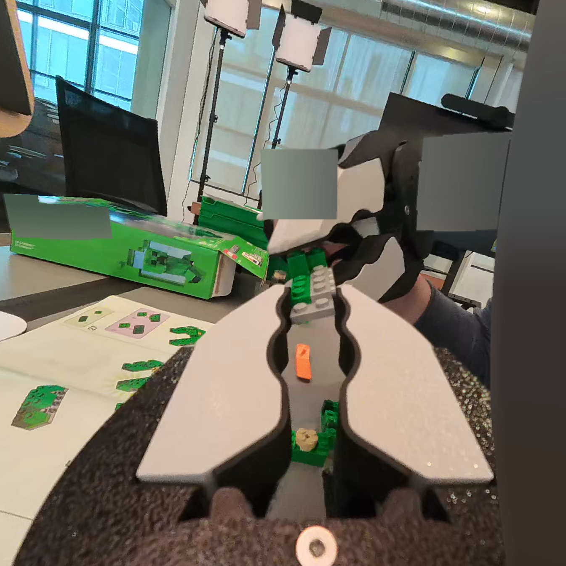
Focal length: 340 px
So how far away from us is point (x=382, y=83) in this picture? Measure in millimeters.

About 4075 millimeters.

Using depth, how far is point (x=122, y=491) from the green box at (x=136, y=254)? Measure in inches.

I'd say 18.4 inches.

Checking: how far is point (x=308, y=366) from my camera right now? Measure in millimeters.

About 366 millimeters from the camera.

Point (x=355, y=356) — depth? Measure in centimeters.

About 9.0 centimeters from the camera.

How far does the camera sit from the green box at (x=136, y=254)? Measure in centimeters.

About 49.0 centimeters.

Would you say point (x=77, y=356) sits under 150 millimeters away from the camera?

no

